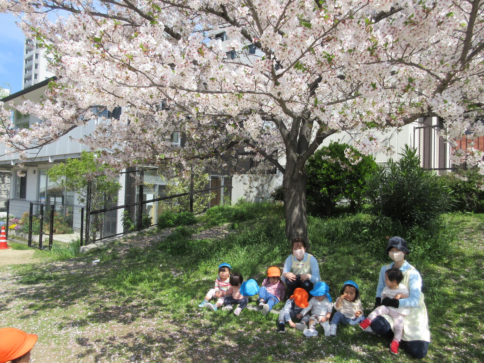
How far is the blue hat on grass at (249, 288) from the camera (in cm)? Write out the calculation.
Opposite edges: (239, 288), (259, 288)
Actual span ≈ 27.5 cm
Span in the image = 259 − 239 = 20 px
Focal length ≈ 330 px
Distance from the camera = focal length × actual span / span in the image = 330 × 27.5 / 20 = 453.8 cm
